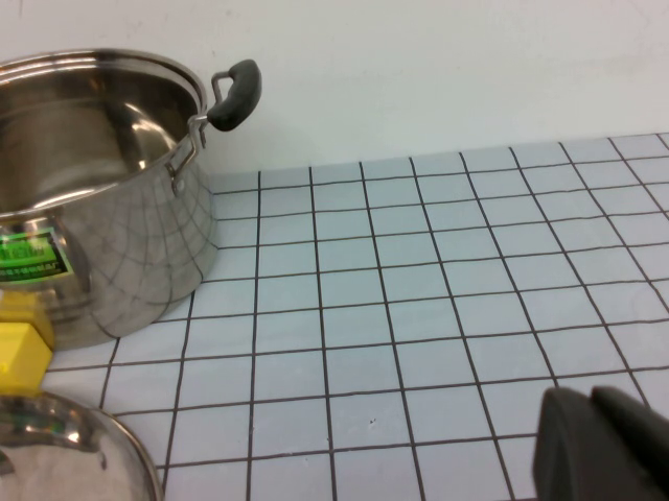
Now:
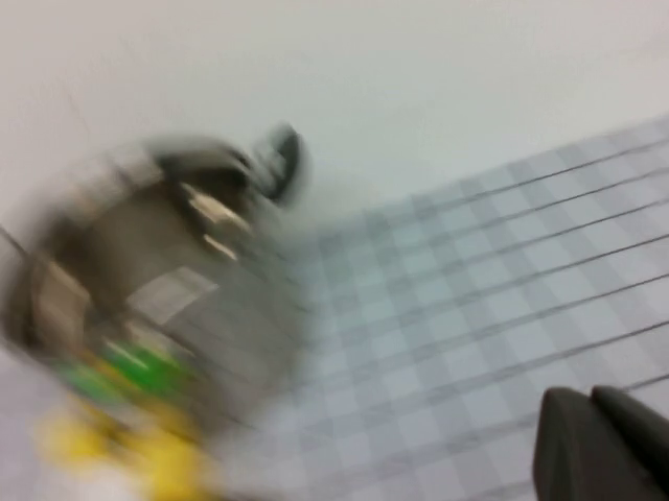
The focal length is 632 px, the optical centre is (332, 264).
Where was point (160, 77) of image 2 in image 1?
out of view
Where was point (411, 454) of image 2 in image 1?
[292, 403]
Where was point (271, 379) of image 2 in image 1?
[163, 302]
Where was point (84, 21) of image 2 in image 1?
out of view
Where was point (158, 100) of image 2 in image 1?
out of view
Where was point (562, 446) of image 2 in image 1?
on the gripper
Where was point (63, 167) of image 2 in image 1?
out of view
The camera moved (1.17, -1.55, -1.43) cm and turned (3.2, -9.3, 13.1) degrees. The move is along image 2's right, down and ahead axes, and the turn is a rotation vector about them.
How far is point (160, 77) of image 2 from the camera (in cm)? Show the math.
Same point in image 1: out of view, so can't triangulate
Depth ≈ 52.6 cm
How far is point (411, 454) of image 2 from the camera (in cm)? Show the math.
Same point in image 1: (292, 403)
Lens distortion: small
Without the rotation = (292, 403) rotated by (-3.2, 9.3, -13.1) degrees = (432, 435)
Disparity in x = 432 − 411 = 21 px
Pixels from centre = 432 − 332 = 100 px
Depth = (focal length × move right − pixels from centre × move ahead) ÷ disparity = (632 × 1.17 − 100 × (-1.43)) ÷ 21 = (739.44 − (-143)) ÷ 21 = 882.44 ÷ 21 = 42.0 cm
